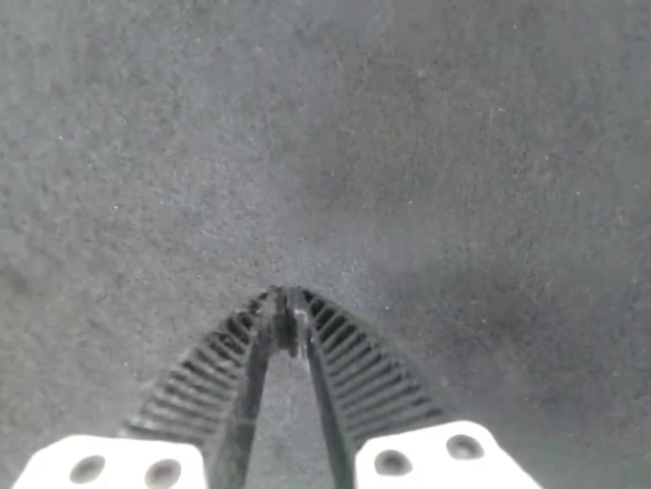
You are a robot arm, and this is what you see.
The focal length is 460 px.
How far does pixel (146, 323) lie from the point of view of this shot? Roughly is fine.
16 centimeters
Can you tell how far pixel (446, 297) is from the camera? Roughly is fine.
16 centimeters
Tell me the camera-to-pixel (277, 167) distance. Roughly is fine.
15 centimeters
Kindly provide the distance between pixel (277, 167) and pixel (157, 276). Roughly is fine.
6 centimeters
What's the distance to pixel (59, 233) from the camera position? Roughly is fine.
15 centimeters
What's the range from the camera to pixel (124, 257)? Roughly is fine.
16 centimeters
